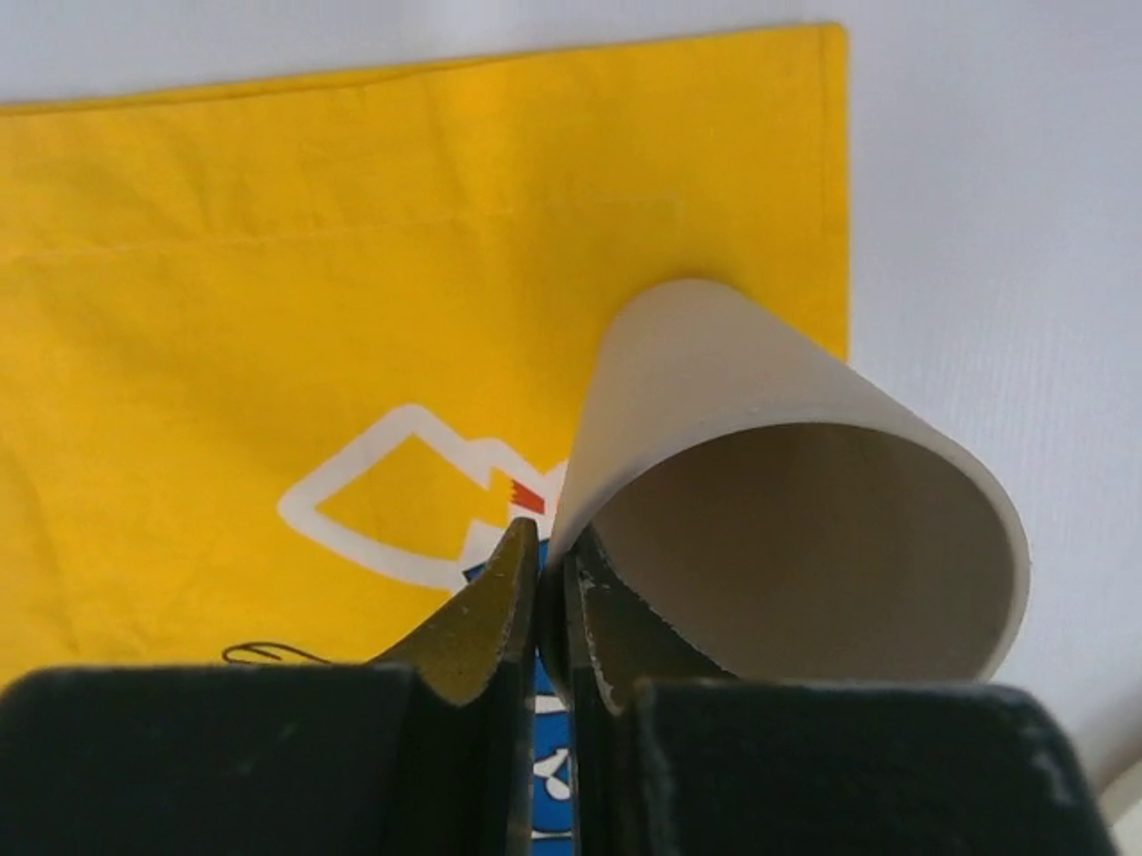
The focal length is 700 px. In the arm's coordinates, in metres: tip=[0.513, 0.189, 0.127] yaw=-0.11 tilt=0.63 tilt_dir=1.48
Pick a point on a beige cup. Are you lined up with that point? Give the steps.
Beige cup: pixel (810, 534)
Spot straight below the gripper: (559, 424)
Offset right in the image ≈ 0.067 m
Offset up in the image ≈ -0.013 m
Image right, in the arm's axes = (cos(yaw), sin(yaw)) = (cos(-0.11), sin(-0.11)) = (0.994, -0.110)
Image up, in the arm's axes = (-sin(yaw), cos(yaw)) = (0.110, 0.994)
Move = offset right × image right + offset up × image up = 0.067 × (0.994, -0.110) + (-0.013) × (0.110, 0.994) = (0.065, -0.020) m
Goal = tip + move = (0.513, 0.189) + (0.065, -0.020) = (0.578, 0.169) m
Distance to move = √(0.065² + (-0.020)²) = 0.068 m
Lined up (within 0.02 m)? 0.068 ≥ 0.02, so no
